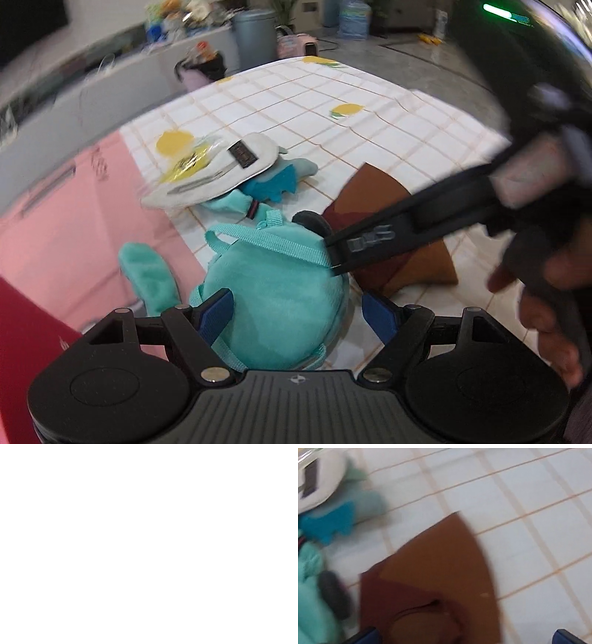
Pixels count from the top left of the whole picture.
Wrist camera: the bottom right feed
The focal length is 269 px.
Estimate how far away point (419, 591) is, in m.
0.16
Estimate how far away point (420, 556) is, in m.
0.17
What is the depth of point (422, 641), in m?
0.14
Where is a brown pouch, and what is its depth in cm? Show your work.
Position in the image: (435, 594)
Endpoints: (359, 613), (498, 605)
Span in the image = sqrt((498 - 359)^2 + (613 - 605)^2) = 139 px
Actual span: about 8.4 cm
Distance = focal length * actual span / span in the image = 269 * 8.4 / 139 = 16.3 cm
